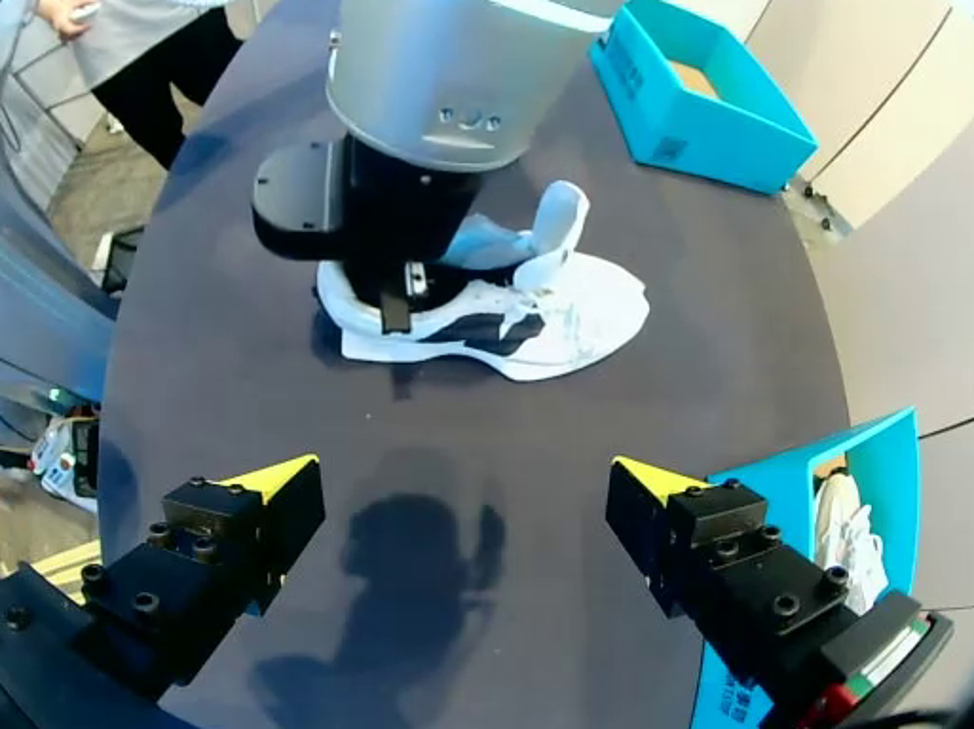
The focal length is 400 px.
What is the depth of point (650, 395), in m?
0.366
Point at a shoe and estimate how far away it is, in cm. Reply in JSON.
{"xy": [568, 308], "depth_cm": 31.6}
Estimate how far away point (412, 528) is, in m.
0.301
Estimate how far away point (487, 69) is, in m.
0.108
